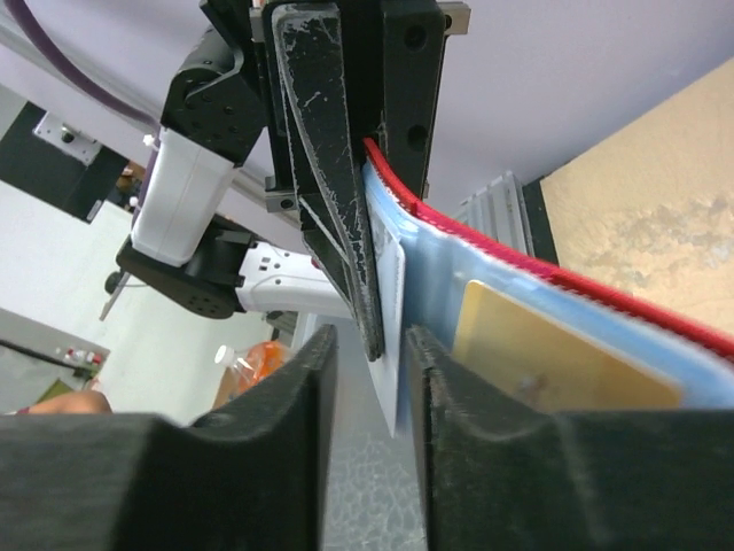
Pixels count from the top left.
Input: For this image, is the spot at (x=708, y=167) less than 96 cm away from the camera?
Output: yes
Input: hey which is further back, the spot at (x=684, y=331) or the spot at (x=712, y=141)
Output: the spot at (x=712, y=141)
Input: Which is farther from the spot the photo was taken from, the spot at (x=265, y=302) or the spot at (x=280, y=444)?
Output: the spot at (x=265, y=302)
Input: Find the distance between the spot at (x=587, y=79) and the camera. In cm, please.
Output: 56.6 cm
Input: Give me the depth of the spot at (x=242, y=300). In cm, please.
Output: 47.2 cm
